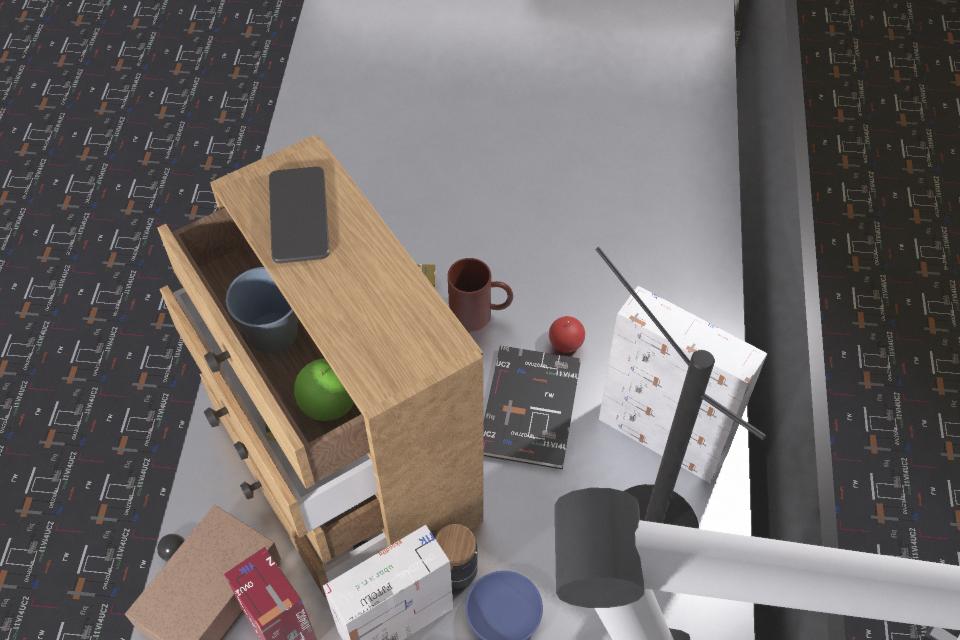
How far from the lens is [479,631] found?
5.304 feet

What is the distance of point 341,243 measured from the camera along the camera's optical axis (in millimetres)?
1421

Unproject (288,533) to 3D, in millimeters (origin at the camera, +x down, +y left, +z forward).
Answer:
(314, 281, 1676)

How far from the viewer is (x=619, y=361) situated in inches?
65.14

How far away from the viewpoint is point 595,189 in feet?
6.837

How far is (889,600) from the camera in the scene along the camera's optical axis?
109.7 centimetres

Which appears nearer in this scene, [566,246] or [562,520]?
[562,520]

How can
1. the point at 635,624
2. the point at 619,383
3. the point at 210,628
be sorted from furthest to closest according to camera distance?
the point at 619,383
the point at 210,628
the point at 635,624

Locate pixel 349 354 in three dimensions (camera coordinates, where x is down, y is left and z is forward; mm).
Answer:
(40, 152, 1332)

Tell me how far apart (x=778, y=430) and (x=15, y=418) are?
191.8 centimetres

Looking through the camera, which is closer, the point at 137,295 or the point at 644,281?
the point at 644,281

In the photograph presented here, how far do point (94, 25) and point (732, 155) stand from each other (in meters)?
2.295

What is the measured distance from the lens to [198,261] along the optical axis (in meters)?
1.532

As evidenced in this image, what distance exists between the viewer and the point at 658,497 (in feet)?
5.220

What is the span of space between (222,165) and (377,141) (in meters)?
1.229

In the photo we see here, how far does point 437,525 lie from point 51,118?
7.467 ft

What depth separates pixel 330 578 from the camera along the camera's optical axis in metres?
1.608
